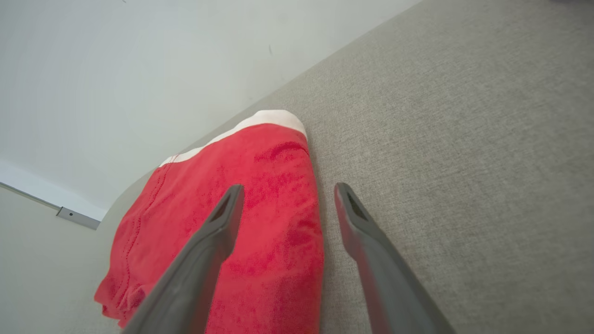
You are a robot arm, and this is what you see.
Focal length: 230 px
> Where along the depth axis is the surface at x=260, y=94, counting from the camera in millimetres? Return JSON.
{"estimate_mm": 574}
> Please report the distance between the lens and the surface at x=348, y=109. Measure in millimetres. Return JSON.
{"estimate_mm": 160}
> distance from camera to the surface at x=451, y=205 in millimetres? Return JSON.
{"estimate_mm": 100}
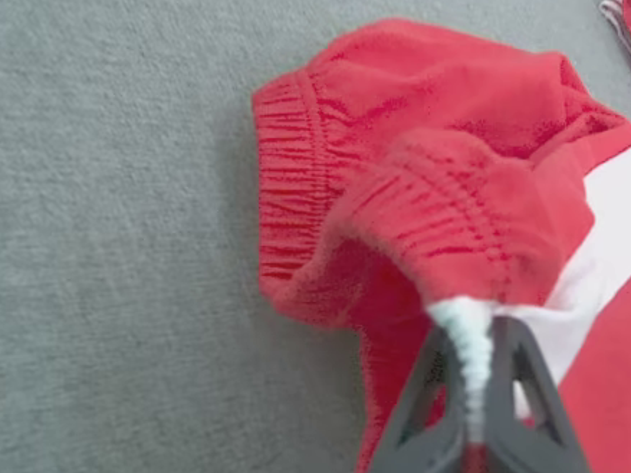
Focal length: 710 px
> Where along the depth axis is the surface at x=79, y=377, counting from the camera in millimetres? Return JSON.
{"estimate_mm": 161}
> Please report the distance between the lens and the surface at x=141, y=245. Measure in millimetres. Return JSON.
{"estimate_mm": 185}
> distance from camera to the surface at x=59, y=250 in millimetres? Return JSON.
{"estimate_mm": 172}
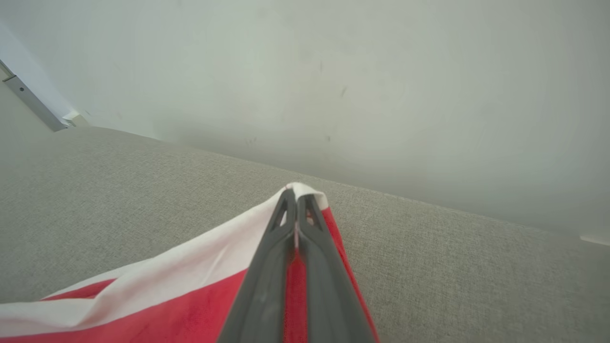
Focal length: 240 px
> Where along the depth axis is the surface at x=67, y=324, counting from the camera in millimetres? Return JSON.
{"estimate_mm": 143}
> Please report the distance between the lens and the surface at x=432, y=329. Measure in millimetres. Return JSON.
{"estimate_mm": 119}
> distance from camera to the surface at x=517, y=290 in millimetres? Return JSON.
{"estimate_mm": 133}
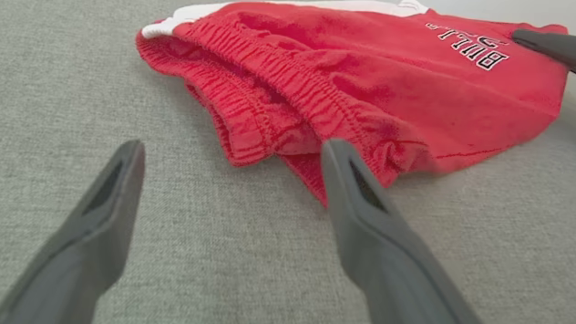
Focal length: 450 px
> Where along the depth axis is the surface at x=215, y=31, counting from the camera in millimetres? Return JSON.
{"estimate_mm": 199}
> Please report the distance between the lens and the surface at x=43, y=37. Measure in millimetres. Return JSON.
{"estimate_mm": 212}
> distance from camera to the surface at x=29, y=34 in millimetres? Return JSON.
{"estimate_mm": 211}
